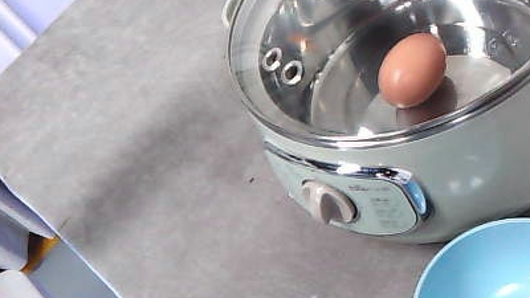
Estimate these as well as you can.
> Can you estimate how wide the brown egg at pixel [412, 68] actually is? Tell me briefly.
I'd say 1.7 in.
